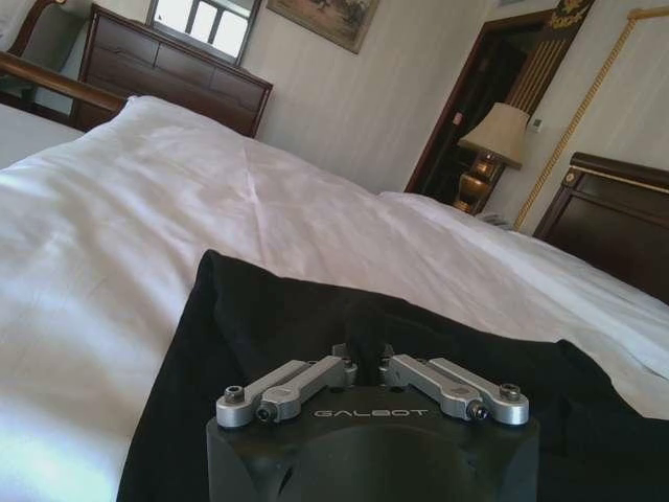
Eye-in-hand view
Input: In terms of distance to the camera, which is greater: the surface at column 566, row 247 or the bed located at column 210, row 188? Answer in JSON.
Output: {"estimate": "surface at column 566, row 247"}
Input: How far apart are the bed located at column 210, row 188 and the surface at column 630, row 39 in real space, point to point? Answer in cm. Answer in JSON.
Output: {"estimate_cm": 263.1}
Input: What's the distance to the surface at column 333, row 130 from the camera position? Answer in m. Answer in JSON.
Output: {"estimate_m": 3.606}
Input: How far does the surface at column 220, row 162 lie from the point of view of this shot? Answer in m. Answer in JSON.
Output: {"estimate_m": 0.845}
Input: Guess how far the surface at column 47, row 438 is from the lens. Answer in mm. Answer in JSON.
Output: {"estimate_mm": 180}
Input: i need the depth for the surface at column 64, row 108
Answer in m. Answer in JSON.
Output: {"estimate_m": 2.978}
